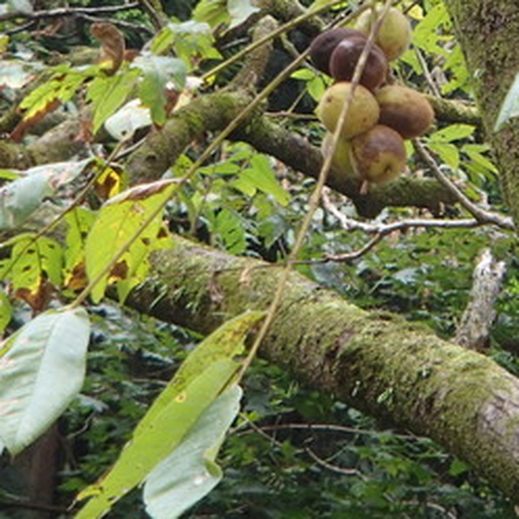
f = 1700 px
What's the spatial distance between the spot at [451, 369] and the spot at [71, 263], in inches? That's roughly 11.7 inches.
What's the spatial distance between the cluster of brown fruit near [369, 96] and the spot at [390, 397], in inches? That's roughly 12.9 inches.
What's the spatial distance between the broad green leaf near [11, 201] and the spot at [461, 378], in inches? That's roughly 15.1 inches.
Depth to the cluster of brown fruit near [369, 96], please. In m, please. 1.007 metres from the camera.
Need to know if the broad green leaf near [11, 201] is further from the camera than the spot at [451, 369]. No.
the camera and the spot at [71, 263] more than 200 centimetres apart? No.
